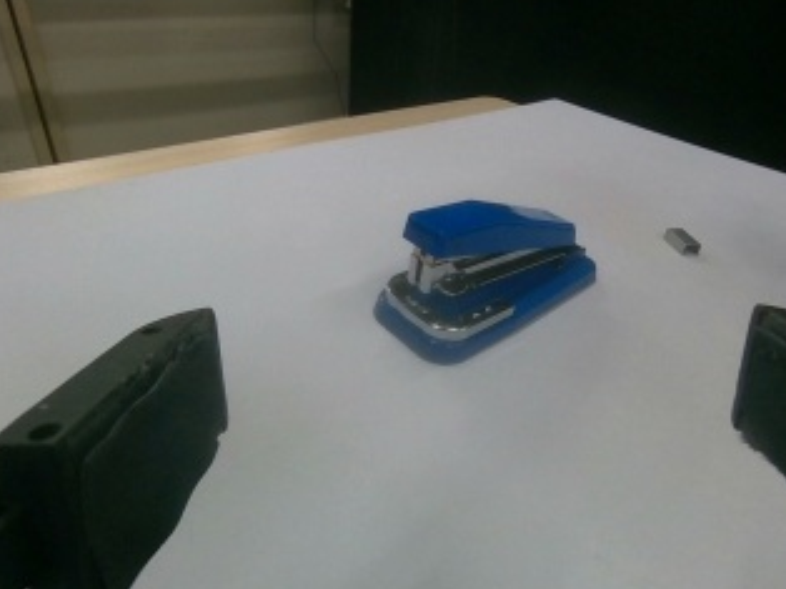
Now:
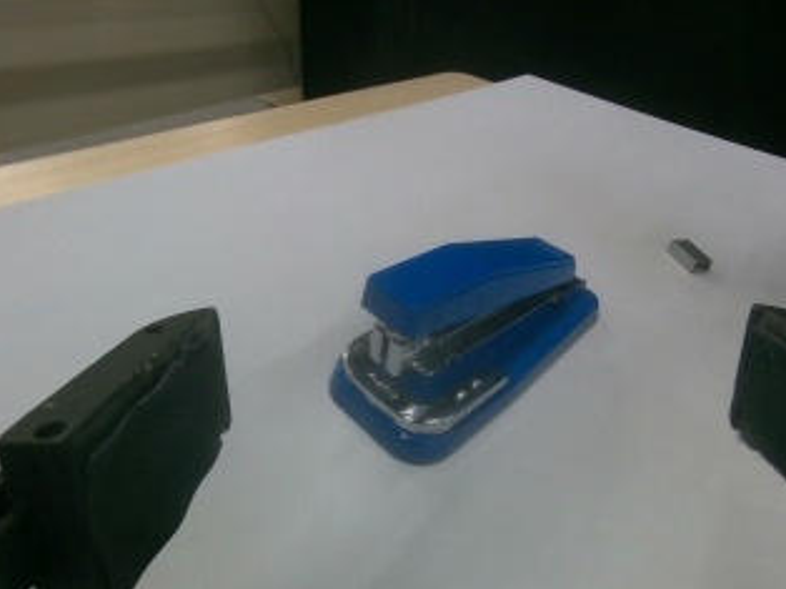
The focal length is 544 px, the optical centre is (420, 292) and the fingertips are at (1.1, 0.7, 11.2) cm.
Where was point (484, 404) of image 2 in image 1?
[495, 326]
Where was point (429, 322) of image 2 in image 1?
[453, 247]
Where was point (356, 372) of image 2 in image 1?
[396, 295]
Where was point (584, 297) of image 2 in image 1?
[583, 261]
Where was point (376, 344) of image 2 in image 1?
[412, 271]
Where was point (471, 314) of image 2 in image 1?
[487, 251]
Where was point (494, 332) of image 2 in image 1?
[505, 273]
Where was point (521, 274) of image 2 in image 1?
[531, 227]
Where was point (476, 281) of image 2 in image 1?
[493, 223]
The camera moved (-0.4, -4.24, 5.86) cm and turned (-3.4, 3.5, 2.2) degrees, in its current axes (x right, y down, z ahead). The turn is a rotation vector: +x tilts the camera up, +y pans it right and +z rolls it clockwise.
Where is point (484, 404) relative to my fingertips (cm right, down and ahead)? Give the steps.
In image 1: (495, 326)
Lens distortion: small
Corrected for the turn = (495, 326) rotated by (3.4, -3.5, -2.2) degrees = (462, 291)
Shift in y = 291 - 404 = -113 px
Pixels from centre = 291 - 292 = -1 px
Depth = (focal length * move down - pixels from centre * move ahead) / shift = (544 * (-4.24) - (-1) * 5.86) / (-113) = (-2306.56 - (-5.86)) / (-113) = -2300.7 / (-113) = 20.4 cm
Right of the camera = (x - centre x) * depth / focal length = (484 - 420) * 20.4 / 544 = 2.4 cm
Down from the camera = (y - centre y) * depth / focal length = (404 - 292) * 20.4 / 544 = 4.2 cm
Offset = (right, down, depth) - fingertips = (2.4, 4.2, 20.4) - (1.1, 0.7, 11.2) = (1.3, 3.5, 9.2) cm
Between the fingers? no
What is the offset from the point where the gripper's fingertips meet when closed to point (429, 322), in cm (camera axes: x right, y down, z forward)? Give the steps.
In image 1: (453, 247)
Lens distortion: small
Corrected for the turn = (453, 247) rotated by (3.4, -3.5, -2.2) degrees = (417, 214)
Shift in y = 214 - 322 = -108 px
Pixels from centre = 214 - 292 = -78 px
Depth = (focal length * move down - pixels from centre * move ahead) / shift = (544 * (-4.24) - (-78) * 5.86) / (-108) = (-2306.56 - (-457.08)) / (-108) = -1849.48 / (-108) = 17.1 cm
Right of the camera = (x - centre x) * depth / focal length = (429 - 420) * 17.1 / 544 = 0.3 cm
Down from the camera = (y - centre y) * depth / focal length = (322 - 292) * 17.1 / 544 = 0.9 cm
Offset = (right, down, depth) - fingertips = (0.3, 0.9, 17.1) - (1.1, 0.7, 11.2) = (-0.8, 0.2, 5.9) cm
Between the fingers? no
